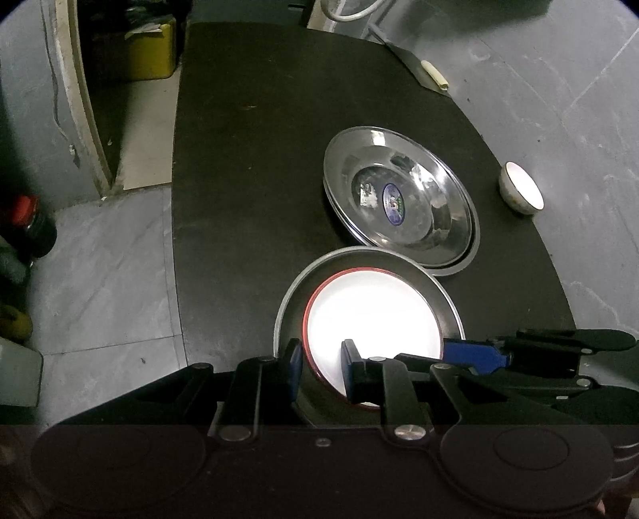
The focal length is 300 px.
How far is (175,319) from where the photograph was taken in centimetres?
86.6

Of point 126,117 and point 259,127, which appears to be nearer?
point 259,127

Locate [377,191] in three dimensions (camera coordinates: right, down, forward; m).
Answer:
(0.053, -0.080, 0.273)

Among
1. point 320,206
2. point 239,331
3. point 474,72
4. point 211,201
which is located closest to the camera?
point 239,331

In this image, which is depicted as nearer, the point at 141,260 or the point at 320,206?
the point at 320,206

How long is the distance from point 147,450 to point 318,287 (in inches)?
5.08

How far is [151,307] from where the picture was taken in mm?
855

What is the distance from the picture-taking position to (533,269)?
1.081 feet

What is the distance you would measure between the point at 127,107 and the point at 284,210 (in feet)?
5.05

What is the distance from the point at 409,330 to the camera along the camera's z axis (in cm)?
17.6

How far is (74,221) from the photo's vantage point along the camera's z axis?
860 millimetres

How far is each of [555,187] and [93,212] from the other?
1.39m

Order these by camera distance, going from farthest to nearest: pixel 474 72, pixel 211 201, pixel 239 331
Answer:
1. pixel 474 72
2. pixel 211 201
3. pixel 239 331

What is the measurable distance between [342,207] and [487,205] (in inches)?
9.72

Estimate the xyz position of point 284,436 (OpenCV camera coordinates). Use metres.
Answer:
(-0.008, 0.035, 0.056)

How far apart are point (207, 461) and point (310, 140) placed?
0.989ft

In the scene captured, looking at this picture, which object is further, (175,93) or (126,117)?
(175,93)

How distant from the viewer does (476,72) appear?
1.312ft

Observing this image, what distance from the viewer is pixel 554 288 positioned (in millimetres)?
334

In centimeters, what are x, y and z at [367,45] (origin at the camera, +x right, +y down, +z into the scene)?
(9.2, -46.7, 46.8)

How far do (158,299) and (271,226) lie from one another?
81.9cm

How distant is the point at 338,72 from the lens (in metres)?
0.38

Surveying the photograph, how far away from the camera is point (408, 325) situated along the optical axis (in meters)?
0.18
